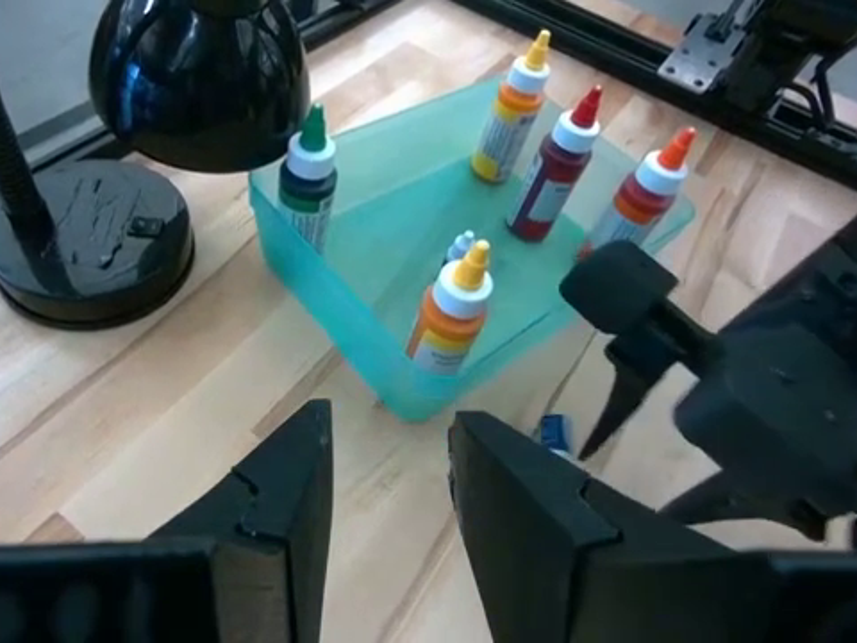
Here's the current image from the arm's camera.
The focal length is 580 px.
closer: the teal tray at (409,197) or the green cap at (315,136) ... The green cap
